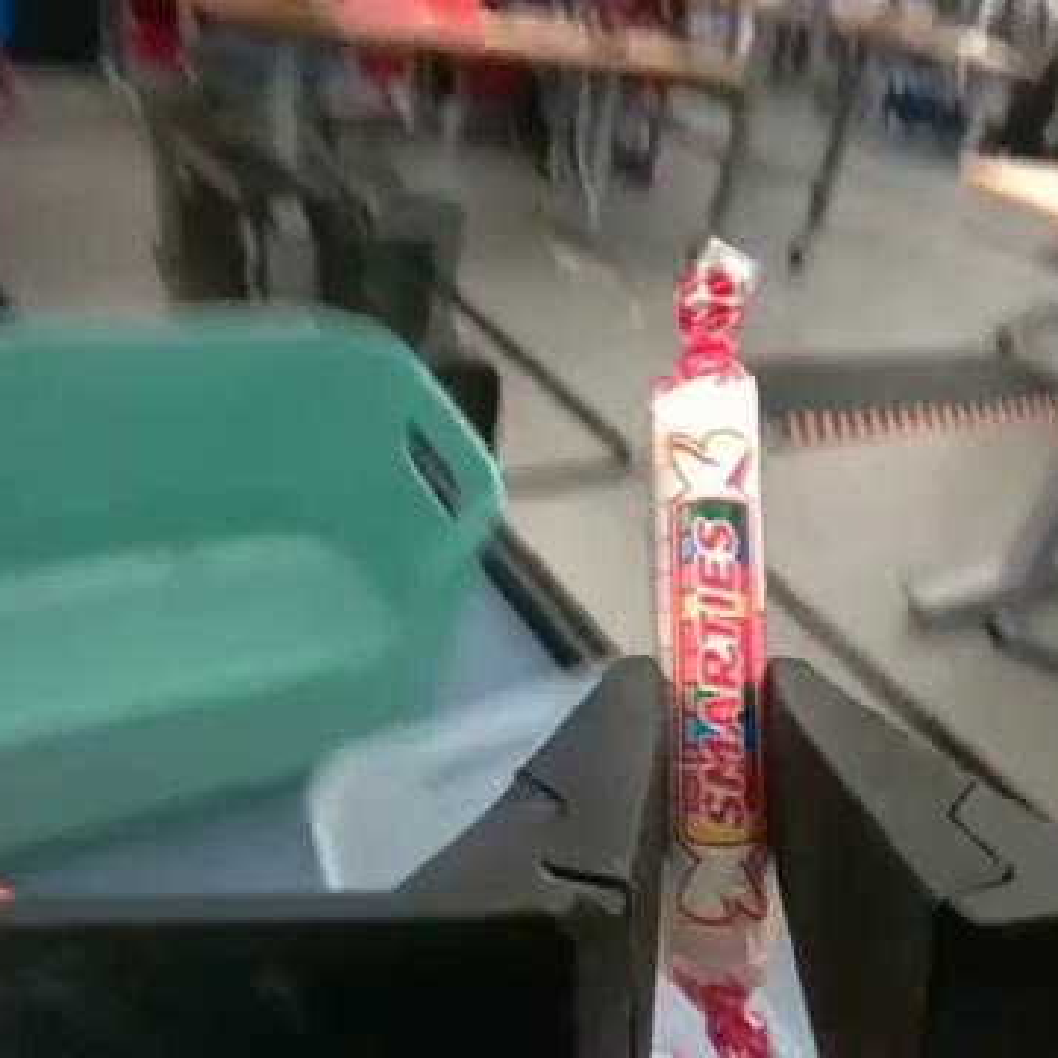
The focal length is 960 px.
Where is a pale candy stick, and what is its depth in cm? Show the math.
Position in the image: (706, 424)
Opposite edges: (660, 650), (766, 648)
Apparent size = sqrt((766 - 660)**2 + (650 - 648)**2) = 106 px
True size ~ 1.1 cm
Depth = focal length * true size / apparent size = 960 * 1.1 / 106 = 10.0 cm
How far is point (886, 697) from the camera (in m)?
1.85
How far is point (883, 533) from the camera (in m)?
2.38
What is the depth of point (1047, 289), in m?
4.54
